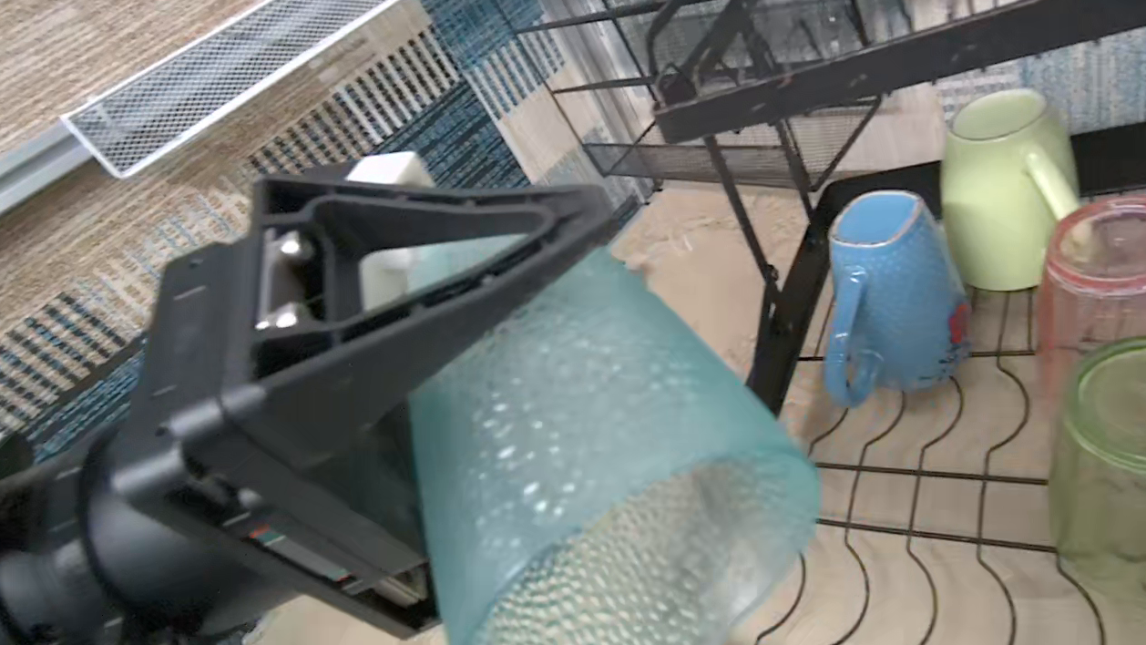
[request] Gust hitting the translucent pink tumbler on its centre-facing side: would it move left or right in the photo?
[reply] right
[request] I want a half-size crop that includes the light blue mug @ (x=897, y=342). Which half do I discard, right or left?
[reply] left
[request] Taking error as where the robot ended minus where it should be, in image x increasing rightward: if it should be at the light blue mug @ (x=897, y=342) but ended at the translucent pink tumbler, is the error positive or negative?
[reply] positive
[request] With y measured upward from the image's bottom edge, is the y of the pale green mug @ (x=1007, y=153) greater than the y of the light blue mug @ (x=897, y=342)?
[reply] yes
